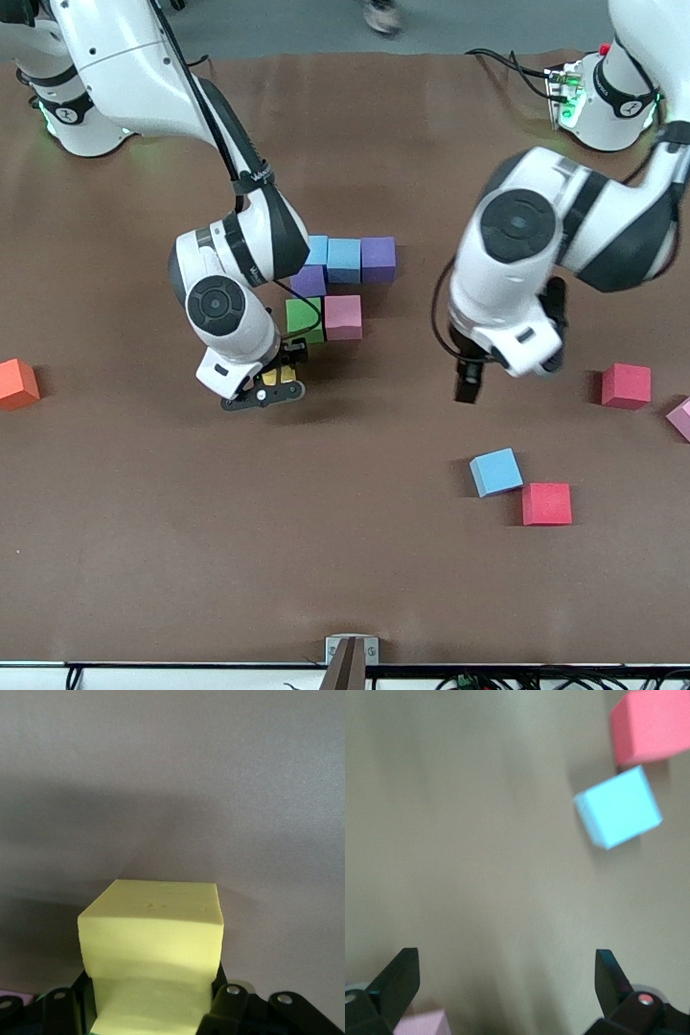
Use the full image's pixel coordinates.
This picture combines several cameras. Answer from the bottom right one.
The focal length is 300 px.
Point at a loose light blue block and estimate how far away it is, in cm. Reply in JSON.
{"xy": [617, 807], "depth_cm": 29.5}
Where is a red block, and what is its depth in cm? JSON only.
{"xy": [654, 723], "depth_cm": 28.7}
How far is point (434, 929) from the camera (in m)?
0.370
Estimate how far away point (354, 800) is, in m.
0.351
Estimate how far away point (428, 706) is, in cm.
34.0
